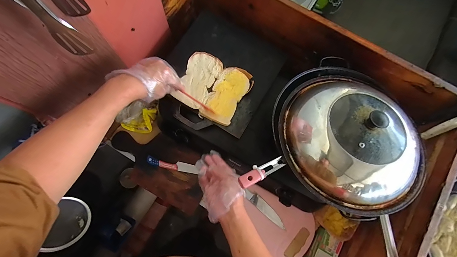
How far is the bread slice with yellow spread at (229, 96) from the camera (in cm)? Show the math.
Opposite edges: (243, 69), (211, 121)
Actual span ≈ 16.1 cm
Span in pixels = √((243 − 211)² + (121 − 69)²) = 61 px
Focal length ≈ 210 px
Depth = focal length × actual span ÷ span in pixels = 210 × 16.1 ÷ 61 = 55.4 cm
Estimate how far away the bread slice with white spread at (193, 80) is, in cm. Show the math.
Opposite edges: (211, 54), (184, 104)
Actual span ≈ 15.3 cm
Span in pixels = √((211 − 184)² + (104 − 54)²) = 57 px
Depth = focal length × actual span ÷ span in pixels = 210 × 15.3 ÷ 57 = 56.4 cm
